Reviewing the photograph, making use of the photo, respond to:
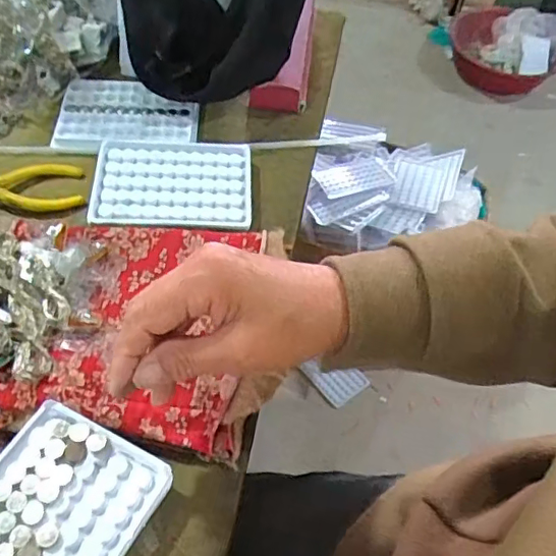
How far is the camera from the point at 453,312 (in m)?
0.307

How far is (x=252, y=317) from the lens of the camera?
277 millimetres

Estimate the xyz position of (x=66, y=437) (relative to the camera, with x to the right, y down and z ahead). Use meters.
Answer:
(-0.126, 0.095, 0.332)

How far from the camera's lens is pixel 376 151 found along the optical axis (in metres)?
1.094

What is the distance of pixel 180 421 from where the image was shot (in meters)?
0.354

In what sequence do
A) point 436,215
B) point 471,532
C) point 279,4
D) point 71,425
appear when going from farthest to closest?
point 436,215, point 279,4, point 471,532, point 71,425

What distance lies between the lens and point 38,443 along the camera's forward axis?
1.079 ft

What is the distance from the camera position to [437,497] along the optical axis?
0.417 metres

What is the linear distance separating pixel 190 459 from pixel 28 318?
0.464ft

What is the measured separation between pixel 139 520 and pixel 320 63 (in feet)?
1.570

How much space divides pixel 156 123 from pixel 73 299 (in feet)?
0.657

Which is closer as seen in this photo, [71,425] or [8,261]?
[71,425]

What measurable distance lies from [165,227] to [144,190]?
0.153 feet

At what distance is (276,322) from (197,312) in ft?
0.128

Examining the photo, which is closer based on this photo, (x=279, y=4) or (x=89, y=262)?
(x=89, y=262)

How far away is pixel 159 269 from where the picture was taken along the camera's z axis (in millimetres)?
423

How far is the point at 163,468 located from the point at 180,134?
30.5cm

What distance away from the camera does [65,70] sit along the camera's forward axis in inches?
21.10

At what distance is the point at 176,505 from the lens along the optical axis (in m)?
0.337

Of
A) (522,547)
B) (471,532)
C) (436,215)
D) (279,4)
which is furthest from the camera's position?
(436,215)

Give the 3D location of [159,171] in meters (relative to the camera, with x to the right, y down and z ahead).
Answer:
(-0.100, -0.089, 0.484)

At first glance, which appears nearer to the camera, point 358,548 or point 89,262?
point 89,262

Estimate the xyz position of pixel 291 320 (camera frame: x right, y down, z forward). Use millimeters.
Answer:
(7, 21, 280)
